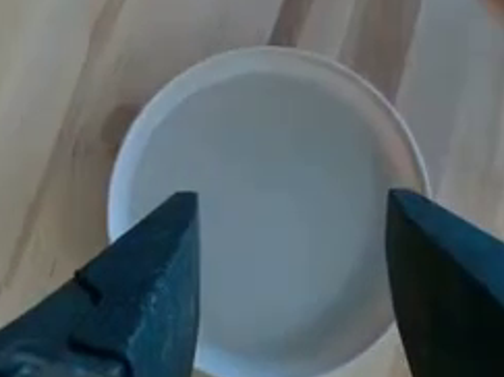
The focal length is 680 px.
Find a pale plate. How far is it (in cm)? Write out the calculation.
Location: (270, 133)
Opposite edges: (186, 73), (368, 348)
Size in the image = sqrt((368 - 186)^2 + (348 - 73)^2) = 330 px
Real size: about 18.8 cm
Depth = focal length * real size / size in the image = 680 * 18.8 / 330 = 38.7 cm
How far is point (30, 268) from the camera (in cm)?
35.7
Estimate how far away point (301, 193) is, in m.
0.399
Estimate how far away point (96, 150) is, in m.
0.376
